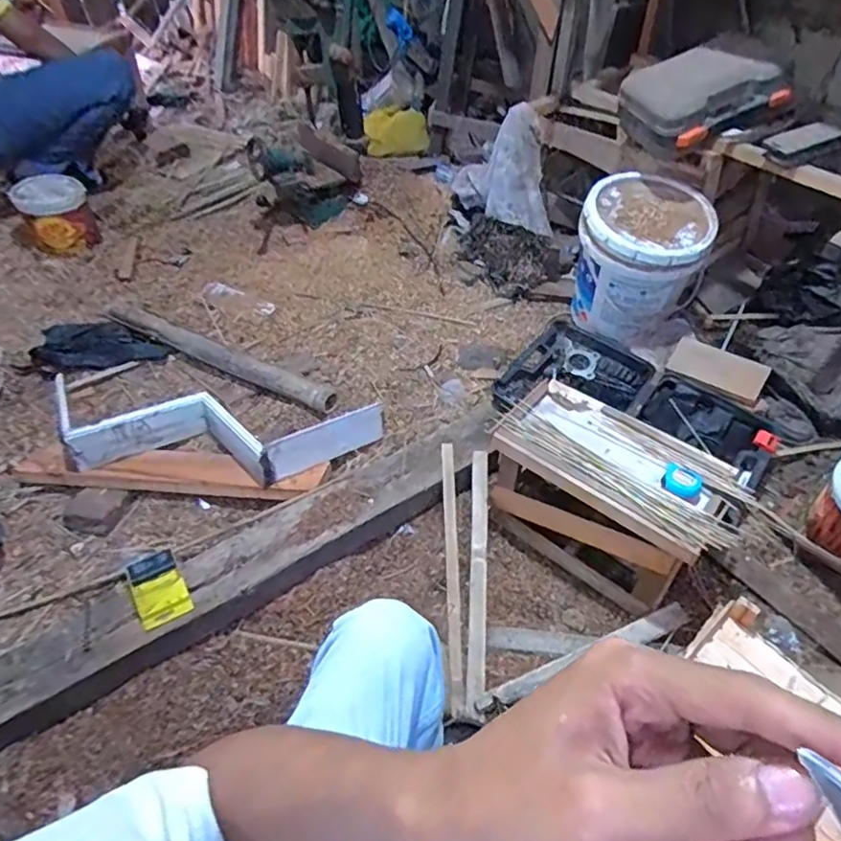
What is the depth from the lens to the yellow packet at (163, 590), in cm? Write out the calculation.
Opposite edges: (142, 556), (171, 621)
True size parallel to the image plane ≈ 11.5 cm
Size in pixels = √((171 - 142)² + (621 - 556)²) = 71 px
Focal length ≈ 590 px
Distance = focal length · true size / size in pixels = 590 · 11.5 / 71 = 95.6 cm
